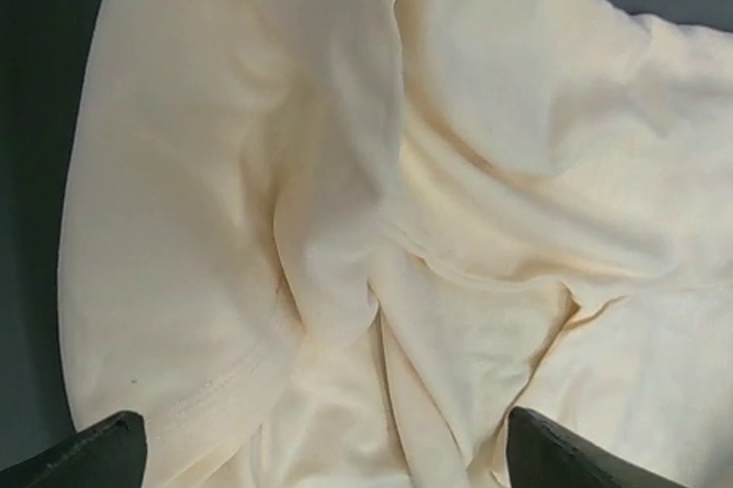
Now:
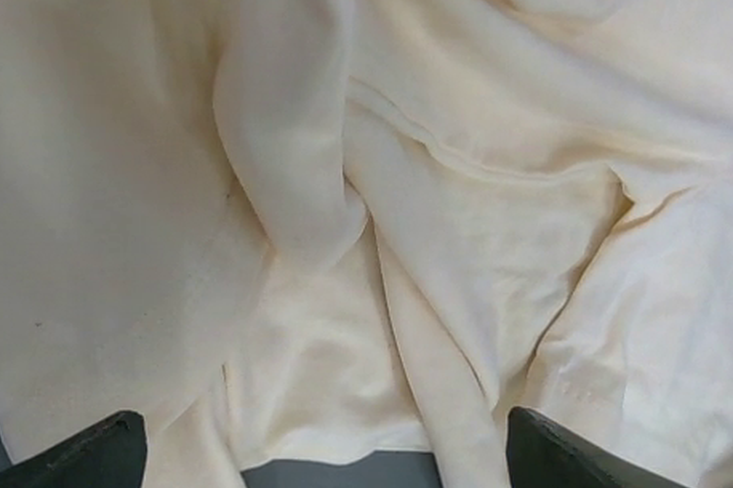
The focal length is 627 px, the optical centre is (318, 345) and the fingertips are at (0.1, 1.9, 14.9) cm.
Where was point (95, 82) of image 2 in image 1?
[195, 209]
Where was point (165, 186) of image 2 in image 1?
[236, 283]
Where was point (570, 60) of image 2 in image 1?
[532, 201]
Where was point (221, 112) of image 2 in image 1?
[279, 231]
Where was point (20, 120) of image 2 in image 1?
[140, 233]
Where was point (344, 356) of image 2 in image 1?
[350, 418]
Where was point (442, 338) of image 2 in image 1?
[429, 407]
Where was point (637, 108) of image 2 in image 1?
[582, 237]
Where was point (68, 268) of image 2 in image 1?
[160, 340]
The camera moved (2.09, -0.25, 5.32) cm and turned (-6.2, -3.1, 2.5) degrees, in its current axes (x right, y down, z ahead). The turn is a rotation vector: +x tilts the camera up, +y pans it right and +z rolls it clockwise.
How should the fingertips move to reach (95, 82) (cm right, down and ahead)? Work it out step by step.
In image 1: (195, 209)
Lens distortion: small
Corrected for the turn = (195, 209) rotated by (6.2, 3.1, -2.5) degrees = (219, 143)
Shift in x = 219 - 95 = 124 px
Pixels from centre = 219 - 318 = -99 px
Depth = (focal length * move right - pixels from centre * move ahead) / shift = (627 * 2.09 - (-99) * 5.32) / 124 = (1310.43 - (-526.68)) / 124 = 1837.11 / 124 = 14.8 cm
Right of the camera = (x - centre x) * depth / focal length = (95 - 318) * 14.8 / 627 = -5.3 cm
Down from the camera = (y - centre y) * depth / focal length = (82 - 345) * 14.8 / 627 = -6.2 cm
From the fingertips = (right, down, depth) - fingertips = (-5.3, -6.2, 14.8) - (0.1, 1.9, 14.9) = (-5.4, -8.1, -0.1) cm
Would closing now pinch that exact spot? no
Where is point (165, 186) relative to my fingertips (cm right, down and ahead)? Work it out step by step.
In image 1: (236, 283)
Lens distortion: small
Corrected for the turn = (236, 283) rotated by (6.2, 3.1, -2.5) degrees = (265, 217)
Shift in x = 265 - 165 = 100 px
Pixels from centre = 265 - 318 = -53 px
Depth = (focal length * move right - pixels from centre * move ahead) / shift = (627 * 2.09 - (-53) * 5.32) / 100 = (1310.43 - (-281.96)) / 100 = 1592.39 / 100 = 15.9 cm
Right of the camera = (x - centre x) * depth / focal length = (165 - 318) * 15.9 / 627 = -3.9 cm
Down from the camera = (y - centre y) * depth / focal length = (186 - 345) * 15.9 / 627 = -4.0 cm
From the fingertips = (right, down, depth) - fingertips = (-3.9, -4.0, 15.9) - (0.1, 1.9, 14.9) = (-4.0, -5.9, 1.0) cm
Would closing now pinch that exact spot? no
